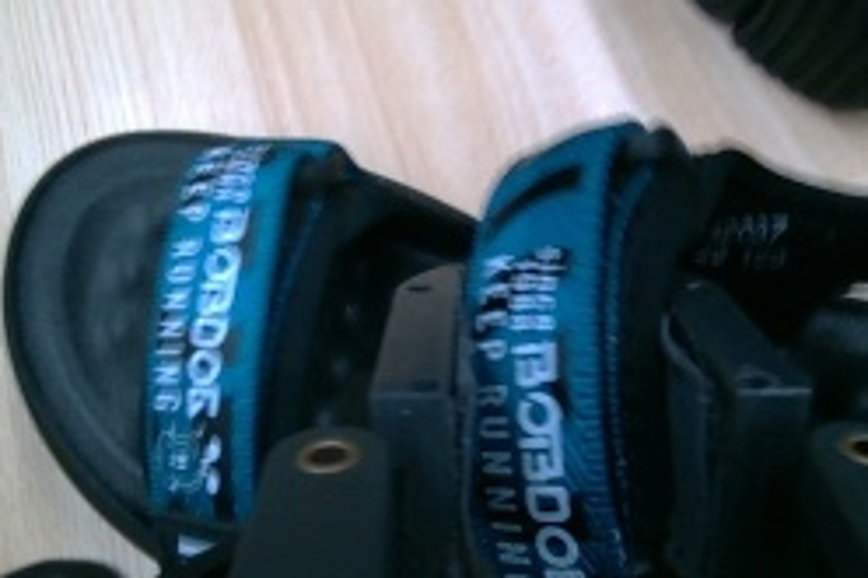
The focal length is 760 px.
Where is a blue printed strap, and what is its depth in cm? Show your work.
Position in the image: (194, 457)
Endpoints: (156, 307), (271, 335)
Size in the image = √((271 − 156)² + (335 − 307)²) = 118 px
True size ≈ 1.6 cm
Distance from the camera = focal length × true size ÷ size in the image = 760 × 1.6 ÷ 118 = 10.3 cm
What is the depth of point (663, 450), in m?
0.082
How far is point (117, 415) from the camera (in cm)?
12.6
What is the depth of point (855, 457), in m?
0.067
